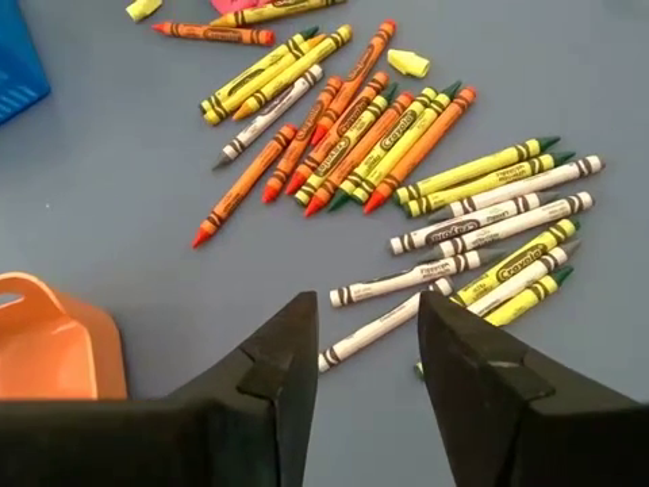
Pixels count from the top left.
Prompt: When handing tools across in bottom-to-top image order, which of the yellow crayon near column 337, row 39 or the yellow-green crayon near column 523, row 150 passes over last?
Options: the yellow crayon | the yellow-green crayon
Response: the yellow crayon

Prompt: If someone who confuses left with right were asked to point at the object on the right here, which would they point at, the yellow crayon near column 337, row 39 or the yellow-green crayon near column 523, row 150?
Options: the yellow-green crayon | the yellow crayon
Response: the yellow crayon

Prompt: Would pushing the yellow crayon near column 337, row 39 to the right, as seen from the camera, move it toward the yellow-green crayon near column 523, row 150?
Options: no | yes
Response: yes

